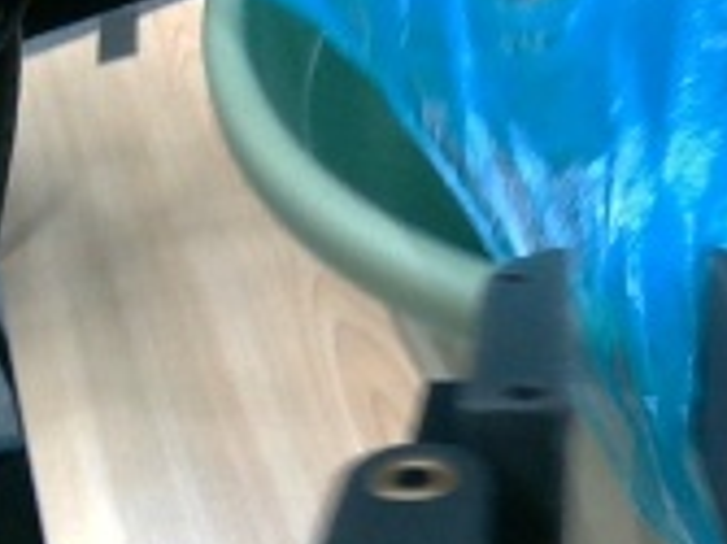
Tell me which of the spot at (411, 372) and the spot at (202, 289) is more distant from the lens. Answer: spot at (202, 289)
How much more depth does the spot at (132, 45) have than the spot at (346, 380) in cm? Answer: 19.6
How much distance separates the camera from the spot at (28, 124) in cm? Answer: 53.8
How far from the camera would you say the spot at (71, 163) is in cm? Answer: 50.5
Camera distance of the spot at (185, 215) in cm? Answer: 45.8
